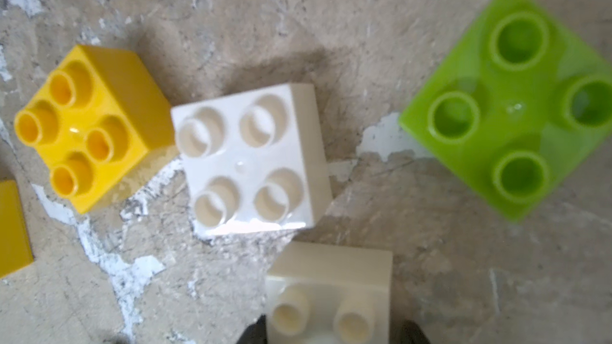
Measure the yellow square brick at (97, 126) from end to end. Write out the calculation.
Physical size ≈ 4.2 cm
Opposite edges: (57, 67), (139, 186)
Size in pixels = √((139 - 57)² + (186 - 67)²) = 145 px
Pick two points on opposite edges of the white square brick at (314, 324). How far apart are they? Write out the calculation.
Physical size ≈ 3.0 cm
Opposite edges: (267, 323), (388, 328)
Size in pixels = √((388 - 267)² + (328 - 323)²) = 121 px
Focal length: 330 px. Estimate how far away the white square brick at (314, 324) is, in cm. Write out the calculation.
Distance from the camera = focal length · physical size / size in pixels = 330 · 3.0 / 121 = 8.2 cm
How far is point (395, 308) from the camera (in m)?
0.097
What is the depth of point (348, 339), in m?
0.077
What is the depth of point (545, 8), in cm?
7.6
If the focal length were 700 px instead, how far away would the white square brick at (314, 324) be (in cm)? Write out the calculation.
Distance from the camera = focal length · physical size / size in pixels = 700 · 3.0 / 121 = 17.4 cm
